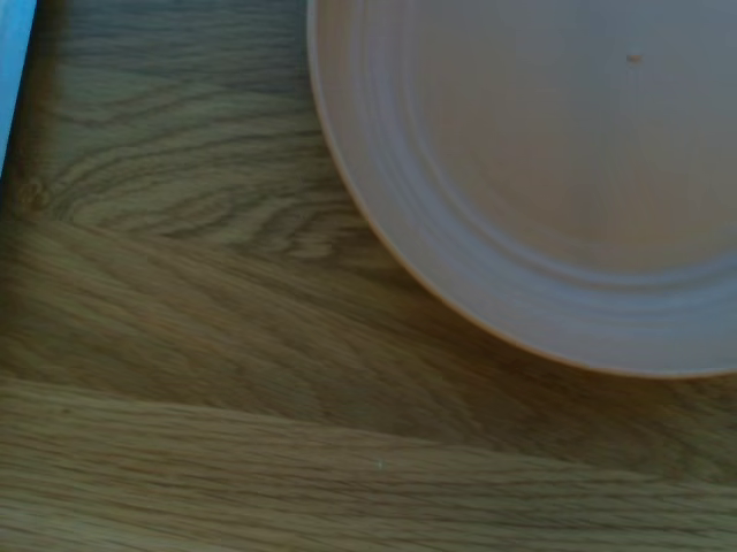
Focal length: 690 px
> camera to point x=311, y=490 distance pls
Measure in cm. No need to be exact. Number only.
19
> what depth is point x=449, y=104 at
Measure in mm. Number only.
193
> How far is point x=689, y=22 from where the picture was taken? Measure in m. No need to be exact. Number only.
0.20
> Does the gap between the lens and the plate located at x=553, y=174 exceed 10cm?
Yes
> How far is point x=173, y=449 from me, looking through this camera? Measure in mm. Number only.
193
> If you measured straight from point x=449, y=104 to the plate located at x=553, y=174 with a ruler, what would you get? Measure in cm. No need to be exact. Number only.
3
